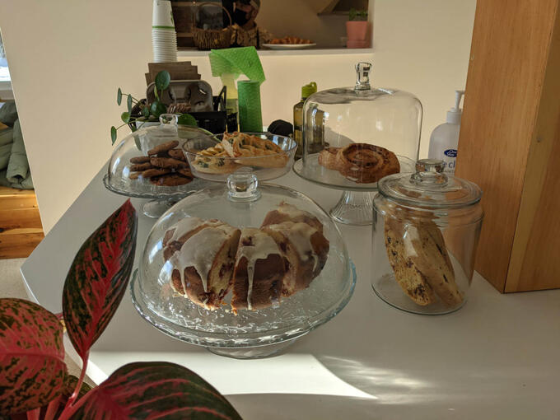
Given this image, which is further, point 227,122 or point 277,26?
point 277,26

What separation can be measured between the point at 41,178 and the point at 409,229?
2.28 m

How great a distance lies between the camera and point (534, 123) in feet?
1.72

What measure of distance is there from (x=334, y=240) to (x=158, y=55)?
3.74 feet

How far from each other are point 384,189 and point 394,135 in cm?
41

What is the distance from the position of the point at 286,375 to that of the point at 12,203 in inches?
95.2

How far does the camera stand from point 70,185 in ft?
7.82

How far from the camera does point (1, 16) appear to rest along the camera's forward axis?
80.7 inches

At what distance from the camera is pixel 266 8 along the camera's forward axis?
2.70 metres

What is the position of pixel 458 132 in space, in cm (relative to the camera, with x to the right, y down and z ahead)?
(33, -15, 84)

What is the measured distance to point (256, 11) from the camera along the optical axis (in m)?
2.24

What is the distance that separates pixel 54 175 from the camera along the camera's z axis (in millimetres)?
2346

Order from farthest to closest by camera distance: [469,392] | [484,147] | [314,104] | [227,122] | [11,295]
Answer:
[11,295], [227,122], [314,104], [484,147], [469,392]

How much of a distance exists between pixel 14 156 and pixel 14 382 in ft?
8.69

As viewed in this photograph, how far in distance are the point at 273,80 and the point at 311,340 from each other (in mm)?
2136

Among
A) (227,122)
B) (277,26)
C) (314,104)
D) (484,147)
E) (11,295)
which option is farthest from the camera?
(277,26)

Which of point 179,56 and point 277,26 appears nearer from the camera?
point 179,56

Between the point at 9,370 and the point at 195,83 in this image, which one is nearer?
the point at 9,370

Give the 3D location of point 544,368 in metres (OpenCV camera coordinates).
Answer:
(0.27, 0.16, 0.46)

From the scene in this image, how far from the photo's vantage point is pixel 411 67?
2.44m

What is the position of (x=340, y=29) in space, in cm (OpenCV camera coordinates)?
(38, -112, 281)

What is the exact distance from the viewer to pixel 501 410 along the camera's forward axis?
42 centimetres

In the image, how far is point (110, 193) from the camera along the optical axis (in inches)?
38.9
